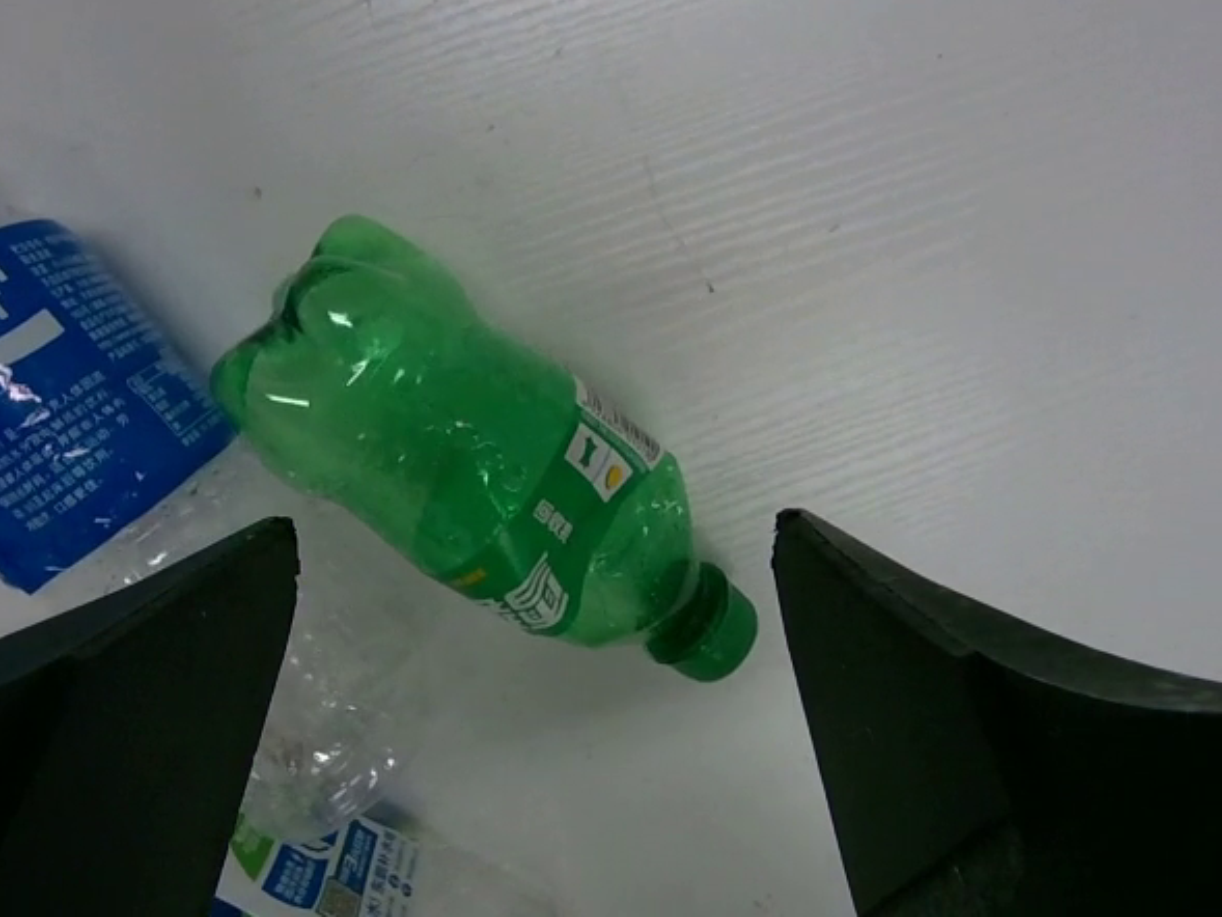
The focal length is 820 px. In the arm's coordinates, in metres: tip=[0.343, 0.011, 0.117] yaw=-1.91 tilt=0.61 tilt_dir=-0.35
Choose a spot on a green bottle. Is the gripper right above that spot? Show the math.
Green bottle: pixel (503, 476)
Spot straight below the gripper: (541, 464)
Gap right in the picture ≈ -0.009 m
Gap up in the picture ≈ -0.002 m
Picture right, in the arm's axes = (cos(yaw), sin(yaw)) = (cos(-1.91), sin(-1.91)) = (-0.333, -0.943)
Picture up, in the arm's axes = (-sin(yaw), cos(yaw)) = (0.943, -0.333)
Move = gap right * picture right + gap up * picture up = -0.009 * (-0.333, -0.943) + (-0.002) * (0.943, -0.333) = (0.001, 0.009) m
New position = tip + move = (0.343, 0.011) + (0.001, 0.009) = (0.344, 0.020) m
Distance to move = sqrt(0.001^2 + 0.009^2) = 0.009 m
Lined up (within 0.02 m)? 0.009 < 0.02, so yes
